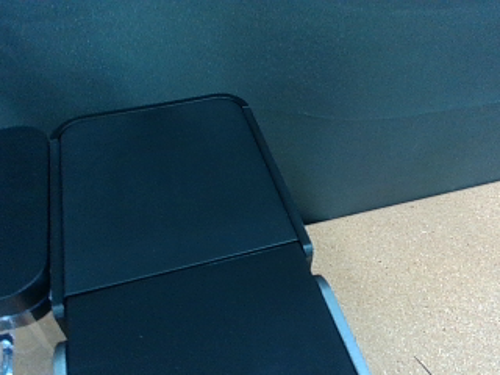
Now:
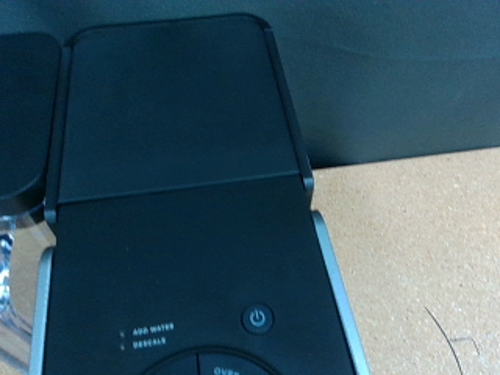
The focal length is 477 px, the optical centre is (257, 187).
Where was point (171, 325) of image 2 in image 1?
out of view
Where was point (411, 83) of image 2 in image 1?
[372, 141]
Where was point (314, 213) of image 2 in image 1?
[317, 277]
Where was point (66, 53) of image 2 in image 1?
[54, 146]
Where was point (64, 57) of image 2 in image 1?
[52, 149]
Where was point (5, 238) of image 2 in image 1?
[7, 338]
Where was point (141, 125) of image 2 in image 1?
[138, 209]
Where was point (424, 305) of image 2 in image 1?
[412, 354]
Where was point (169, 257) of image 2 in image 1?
[185, 339]
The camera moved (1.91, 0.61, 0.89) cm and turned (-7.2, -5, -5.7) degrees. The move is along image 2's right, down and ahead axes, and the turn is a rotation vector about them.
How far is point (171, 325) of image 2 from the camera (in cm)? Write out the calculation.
Same point in image 1: out of view, so can't triangulate
Depth by eye: about 17.9 cm
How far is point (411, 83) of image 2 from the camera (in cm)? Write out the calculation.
Same point in image 1: (372, 141)
Lens distortion: small
Corrected for the turn = (372, 141) rotated by (7.2, 5, 5.7) degrees = (427, 92)
Parallax in x = 427 - 411 = 16 px
Pixels from centre = 427 - 257 = 170 px
Depth = (focal length * move right - pixels from centre * move ahead) / parallax = (477 * 1.91 - 170 * 0.89) / 16 = (911.07 - 151.3) / 16 = 759.77 / 16 = 47.5 cm
